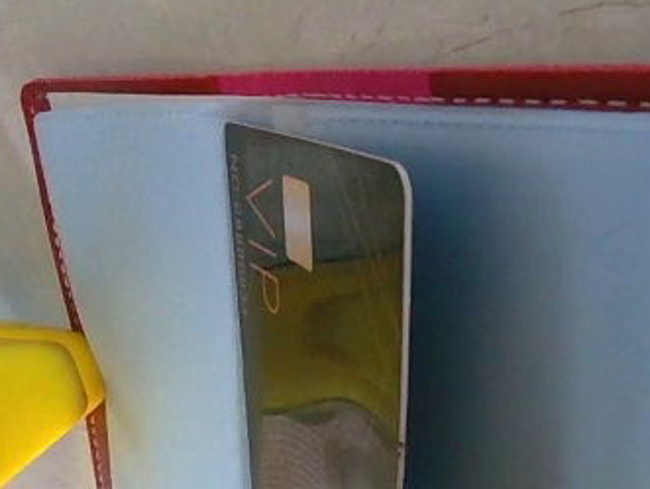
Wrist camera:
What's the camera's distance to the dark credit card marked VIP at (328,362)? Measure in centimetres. Roughly 9.8 centimetres
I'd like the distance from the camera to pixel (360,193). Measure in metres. Roughly 0.086 metres
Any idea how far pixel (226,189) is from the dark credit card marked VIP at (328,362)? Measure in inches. Roughly 1.2 inches
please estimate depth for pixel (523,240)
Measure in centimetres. Roughly 7.8 centimetres
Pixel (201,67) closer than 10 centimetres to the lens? Nope
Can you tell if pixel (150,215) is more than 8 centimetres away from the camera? Yep
